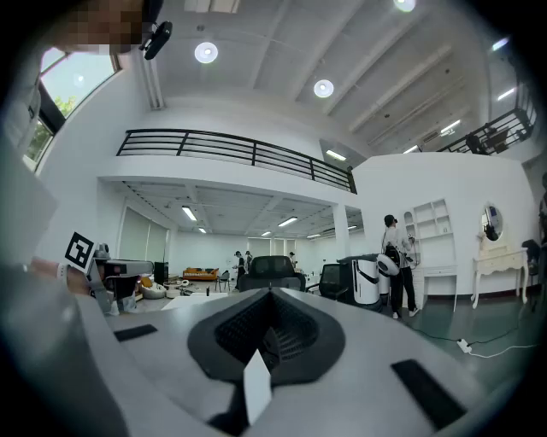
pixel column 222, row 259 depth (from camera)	6.1m
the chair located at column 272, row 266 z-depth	1.0m
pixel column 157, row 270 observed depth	3.3m
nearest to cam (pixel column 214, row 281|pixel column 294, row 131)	pixel column 294, row 131
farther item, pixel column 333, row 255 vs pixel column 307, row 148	pixel column 333, row 255
